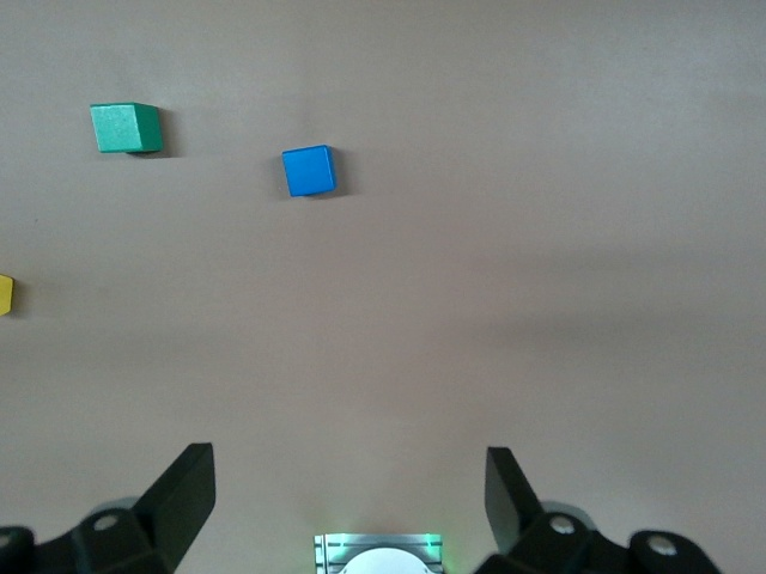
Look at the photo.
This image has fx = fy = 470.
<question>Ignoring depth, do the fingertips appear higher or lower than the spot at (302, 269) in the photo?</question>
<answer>lower</answer>
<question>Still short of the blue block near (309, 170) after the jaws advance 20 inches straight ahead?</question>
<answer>no</answer>
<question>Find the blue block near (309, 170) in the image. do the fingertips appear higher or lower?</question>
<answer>lower</answer>
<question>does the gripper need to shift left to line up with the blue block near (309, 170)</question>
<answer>yes</answer>
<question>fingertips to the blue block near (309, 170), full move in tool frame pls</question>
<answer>left 2.7 inches; up 5.9 inches; forward 14.3 inches</answer>
